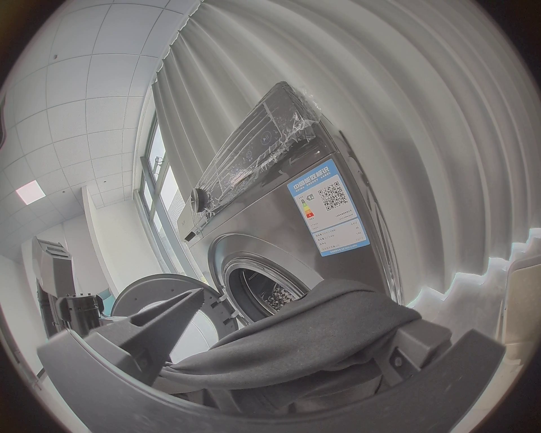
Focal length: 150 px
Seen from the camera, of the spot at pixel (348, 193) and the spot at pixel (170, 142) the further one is the spot at pixel (170, 142).
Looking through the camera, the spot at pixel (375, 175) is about 43.7cm away.
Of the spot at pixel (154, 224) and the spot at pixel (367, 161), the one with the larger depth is the spot at pixel (154, 224).
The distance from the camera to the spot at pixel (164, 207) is 236.2cm.
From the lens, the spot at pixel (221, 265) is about 40.7cm away.
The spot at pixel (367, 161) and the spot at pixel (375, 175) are 5.7cm apart.
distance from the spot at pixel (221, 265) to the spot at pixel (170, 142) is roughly 130.7cm
